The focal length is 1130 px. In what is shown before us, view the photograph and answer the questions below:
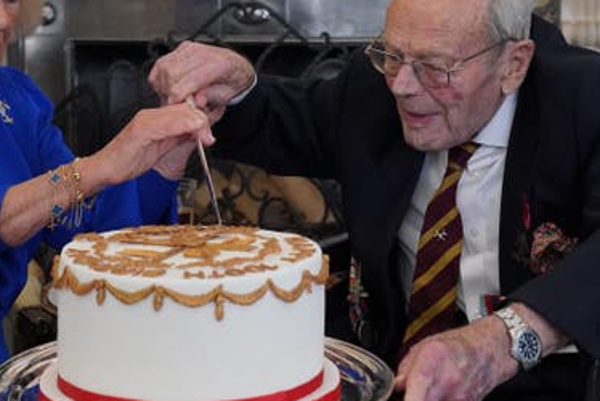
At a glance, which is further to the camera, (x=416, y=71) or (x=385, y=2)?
(x=385, y=2)

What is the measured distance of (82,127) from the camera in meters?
3.94

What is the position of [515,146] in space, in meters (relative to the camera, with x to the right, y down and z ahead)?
(0.34, -0.09, 1.81)

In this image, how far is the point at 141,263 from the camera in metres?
1.20

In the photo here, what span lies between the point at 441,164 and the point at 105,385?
34.5 inches

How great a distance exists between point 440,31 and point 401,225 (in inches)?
13.6

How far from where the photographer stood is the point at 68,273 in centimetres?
121

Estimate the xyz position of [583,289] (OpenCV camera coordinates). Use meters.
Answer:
(0.38, 0.12, 1.53)

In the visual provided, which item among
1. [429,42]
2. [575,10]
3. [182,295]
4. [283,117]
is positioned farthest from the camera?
[575,10]

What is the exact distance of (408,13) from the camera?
1750mm

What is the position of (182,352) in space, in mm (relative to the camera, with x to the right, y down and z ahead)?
(-121, 155, 1159)

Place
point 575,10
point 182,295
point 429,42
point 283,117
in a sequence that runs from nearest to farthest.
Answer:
point 182,295 → point 429,42 → point 283,117 → point 575,10

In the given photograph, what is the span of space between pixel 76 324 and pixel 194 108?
56 cm

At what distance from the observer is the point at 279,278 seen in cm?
119

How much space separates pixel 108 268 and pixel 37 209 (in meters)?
0.29

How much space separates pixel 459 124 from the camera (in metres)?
1.80

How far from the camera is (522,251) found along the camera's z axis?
5.79ft

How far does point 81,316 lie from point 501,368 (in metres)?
0.55

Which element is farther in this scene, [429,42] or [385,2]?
[385,2]

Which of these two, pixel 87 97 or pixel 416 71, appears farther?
pixel 87 97

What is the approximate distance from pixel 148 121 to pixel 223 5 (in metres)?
2.46

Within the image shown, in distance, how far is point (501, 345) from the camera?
145 centimetres

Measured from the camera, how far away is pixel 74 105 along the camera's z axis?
13.0 ft
